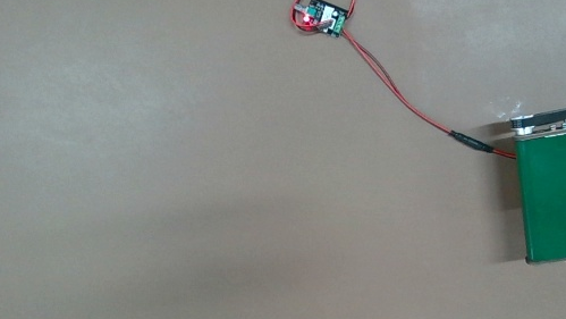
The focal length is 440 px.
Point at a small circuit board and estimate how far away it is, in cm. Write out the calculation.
Pixel: (321, 11)
Endpoints: (306, 9), (343, 24)
Span in pixels = sqrt((343 - 306)^2 + (24 - 9)^2) = 40 px
Actual span ≈ 4.9 cm
Depth = focal length * actual span / span in pixels = 440 * 4.9 / 40 = 53.9 cm
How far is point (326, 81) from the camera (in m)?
0.568
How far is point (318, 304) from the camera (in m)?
0.622
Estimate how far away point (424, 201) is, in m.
0.590
